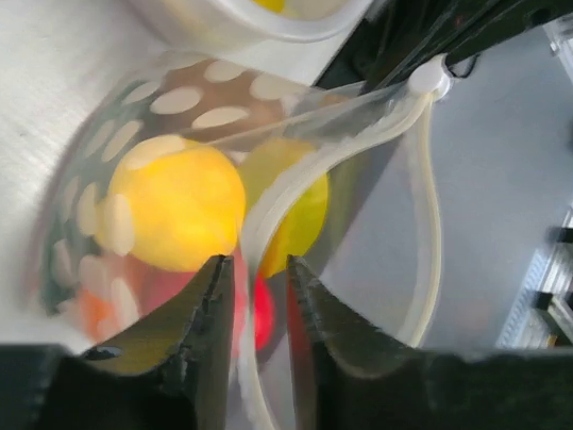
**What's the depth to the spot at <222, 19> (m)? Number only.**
0.269

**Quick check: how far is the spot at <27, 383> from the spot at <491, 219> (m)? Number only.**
0.710

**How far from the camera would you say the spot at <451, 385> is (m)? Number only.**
0.034

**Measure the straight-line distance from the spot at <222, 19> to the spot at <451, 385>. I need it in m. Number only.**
0.271

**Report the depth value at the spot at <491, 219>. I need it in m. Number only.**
0.671

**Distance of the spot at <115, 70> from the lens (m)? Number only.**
0.370

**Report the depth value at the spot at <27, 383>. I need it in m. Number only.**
0.033

